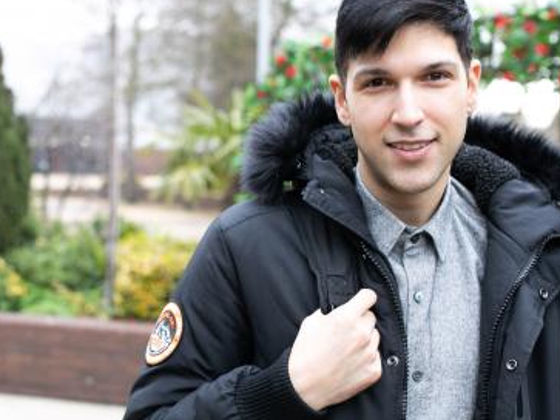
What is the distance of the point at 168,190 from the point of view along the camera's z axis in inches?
881

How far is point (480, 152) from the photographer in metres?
1.91

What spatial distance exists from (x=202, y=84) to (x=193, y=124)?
33.1 feet

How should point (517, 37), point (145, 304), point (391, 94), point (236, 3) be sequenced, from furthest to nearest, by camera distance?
point (236, 3) > point (145, 304) > point (517, 37) > point (391, 94)

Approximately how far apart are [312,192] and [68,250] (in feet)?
23.1

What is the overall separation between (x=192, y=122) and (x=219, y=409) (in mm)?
18899

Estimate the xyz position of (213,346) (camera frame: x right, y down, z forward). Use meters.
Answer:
(-0.11, 0.22, 1.53)

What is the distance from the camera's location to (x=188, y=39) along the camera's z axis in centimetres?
2880

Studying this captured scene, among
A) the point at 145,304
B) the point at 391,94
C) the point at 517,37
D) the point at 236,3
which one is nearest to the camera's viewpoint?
the point at 391,94

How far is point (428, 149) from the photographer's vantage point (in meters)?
1.56

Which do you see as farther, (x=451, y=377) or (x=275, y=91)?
(x=275, y=91)

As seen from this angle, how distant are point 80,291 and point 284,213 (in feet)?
21.3

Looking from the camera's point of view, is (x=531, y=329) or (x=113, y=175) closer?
(x=531, y=329)

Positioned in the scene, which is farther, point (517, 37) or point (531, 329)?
point (517, 37)

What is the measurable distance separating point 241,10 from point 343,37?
27203 millimetres

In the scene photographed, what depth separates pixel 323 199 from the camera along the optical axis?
159 cm

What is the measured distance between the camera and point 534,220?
5.68ft

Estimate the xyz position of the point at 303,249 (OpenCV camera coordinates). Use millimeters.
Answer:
(37, 64, 1585)

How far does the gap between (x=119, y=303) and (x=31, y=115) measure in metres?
3.93

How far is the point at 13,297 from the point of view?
7.37 meters

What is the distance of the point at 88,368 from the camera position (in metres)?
6.66

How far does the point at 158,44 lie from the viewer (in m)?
28.9

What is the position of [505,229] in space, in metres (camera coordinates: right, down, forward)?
(0.39, 0.03, 1.73)
